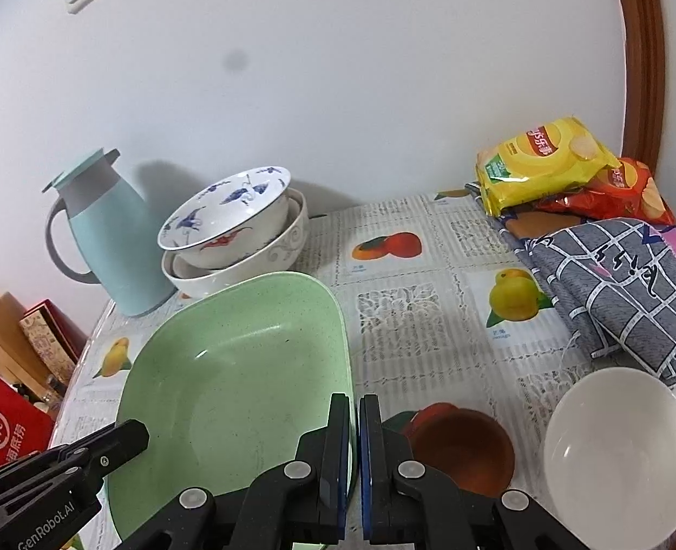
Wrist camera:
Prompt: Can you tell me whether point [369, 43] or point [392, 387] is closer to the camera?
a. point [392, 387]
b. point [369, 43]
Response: a. point [392, 387]

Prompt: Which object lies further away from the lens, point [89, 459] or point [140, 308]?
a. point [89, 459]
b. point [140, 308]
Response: b. point [140, 308]

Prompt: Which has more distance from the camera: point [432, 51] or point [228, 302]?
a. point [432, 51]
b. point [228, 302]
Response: a. point [432, 51]

